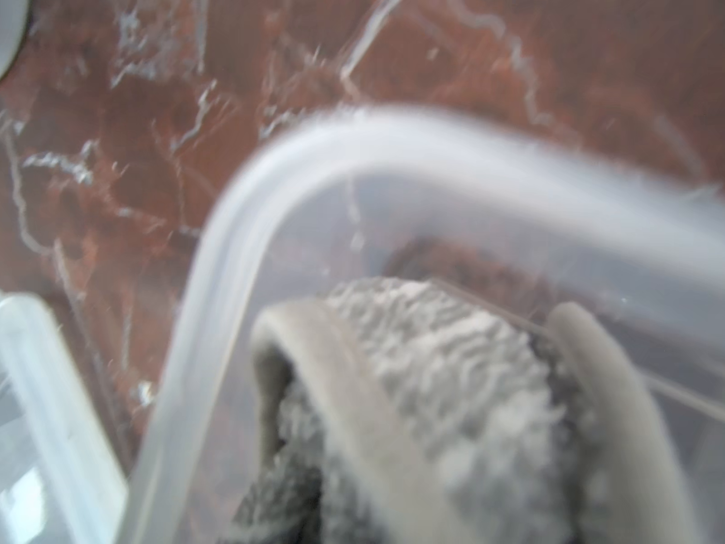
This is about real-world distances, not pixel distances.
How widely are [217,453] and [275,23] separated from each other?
0.536 ft

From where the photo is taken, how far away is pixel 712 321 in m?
0.075

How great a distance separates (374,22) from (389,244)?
0.072m

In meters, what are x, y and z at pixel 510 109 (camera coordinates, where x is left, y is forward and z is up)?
(-0.046, 0.092, 0.047)

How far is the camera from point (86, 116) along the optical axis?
158 millimetres

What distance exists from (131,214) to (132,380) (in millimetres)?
72

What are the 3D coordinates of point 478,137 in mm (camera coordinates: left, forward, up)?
(-37, 95, 40)

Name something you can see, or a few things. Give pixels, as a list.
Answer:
- grey fluffy cloth (448, 399)

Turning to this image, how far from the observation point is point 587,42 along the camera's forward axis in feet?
0.279

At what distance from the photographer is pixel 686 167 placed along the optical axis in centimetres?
7.7

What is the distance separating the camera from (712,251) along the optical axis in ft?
0.247

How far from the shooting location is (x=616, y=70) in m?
0.083

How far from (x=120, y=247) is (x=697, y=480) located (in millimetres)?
225

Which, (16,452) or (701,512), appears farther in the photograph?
(16,452)

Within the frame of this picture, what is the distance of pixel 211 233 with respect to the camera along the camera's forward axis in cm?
13.2

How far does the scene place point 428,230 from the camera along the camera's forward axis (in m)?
0.101

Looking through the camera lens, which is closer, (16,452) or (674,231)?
(674,231)

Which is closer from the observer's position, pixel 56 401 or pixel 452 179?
pixel 452 179
